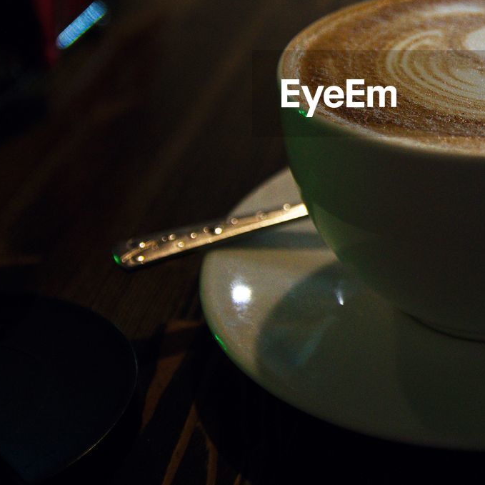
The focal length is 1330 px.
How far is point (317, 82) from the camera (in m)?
0.341
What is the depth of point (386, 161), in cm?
30.5
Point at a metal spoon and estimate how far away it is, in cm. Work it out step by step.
Position in the image: (196, 236)
Edge pixels: (114, 258), (306, 209)
Span in the image = √((306 − 114)² + (258 − 209)²) = 198 px
Actual span ≈ 5.4 cm
Distance = focal length × actual span ÷ span in the image = 1330 × 5.4 ÷ 198 = 36.3 cm
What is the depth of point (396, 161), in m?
0.304
